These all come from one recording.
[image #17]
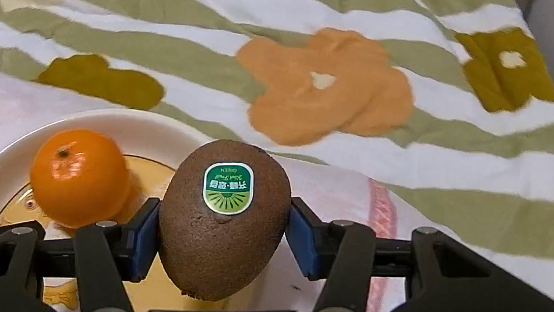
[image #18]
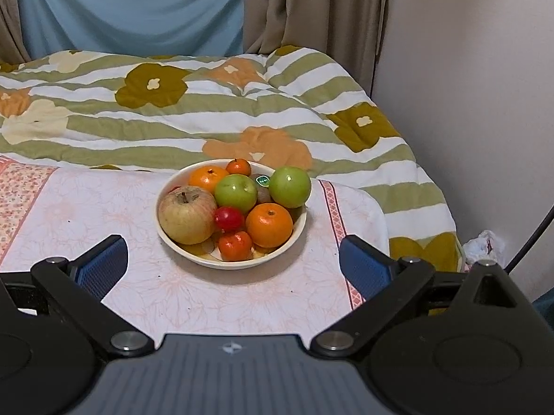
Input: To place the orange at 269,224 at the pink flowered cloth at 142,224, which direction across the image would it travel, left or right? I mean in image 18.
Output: left
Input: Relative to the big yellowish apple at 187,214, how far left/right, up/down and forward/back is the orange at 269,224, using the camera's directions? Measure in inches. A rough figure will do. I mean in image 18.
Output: right: 4 inches, down: 1 inch, forward: 1 inch
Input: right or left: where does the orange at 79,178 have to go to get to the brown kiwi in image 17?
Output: right
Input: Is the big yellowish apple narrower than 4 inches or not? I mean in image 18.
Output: yes
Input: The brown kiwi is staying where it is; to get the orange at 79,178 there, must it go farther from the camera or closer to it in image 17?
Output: closer
